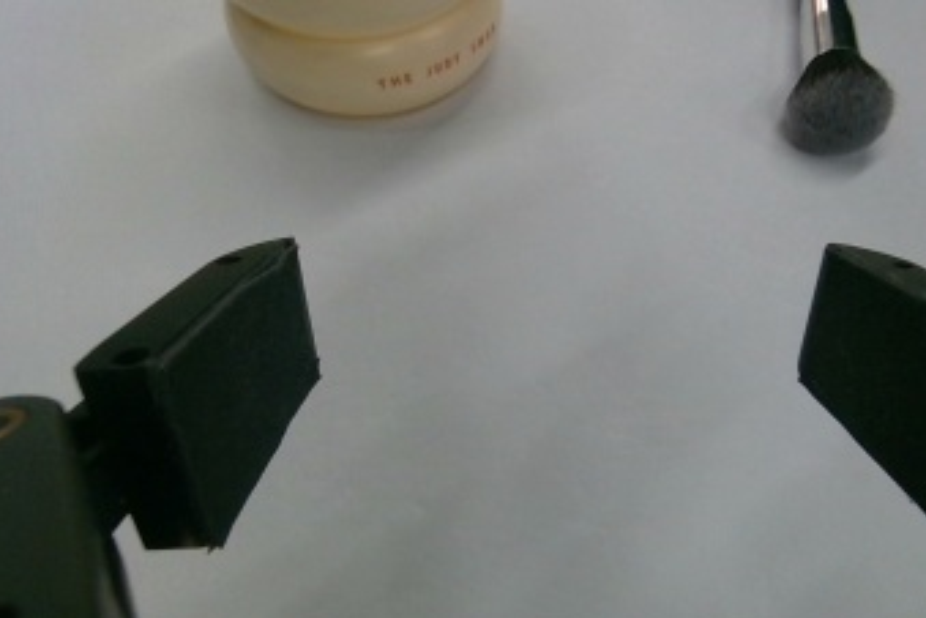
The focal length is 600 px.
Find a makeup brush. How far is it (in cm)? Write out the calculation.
Position in the image: (839, 102)
Edges: (805, 73), (888, 88)
Apparent span = √((888 − 805)² + (88 − 73)²) = 84 px
Actual span ≈ 2.8 cm
Depth = focal length × actual span / apparent span = 600 × 2.8 / 84 = 20.0 cm
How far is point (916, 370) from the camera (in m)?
0.08
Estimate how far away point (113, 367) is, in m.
0.06
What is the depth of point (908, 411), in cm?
7.8
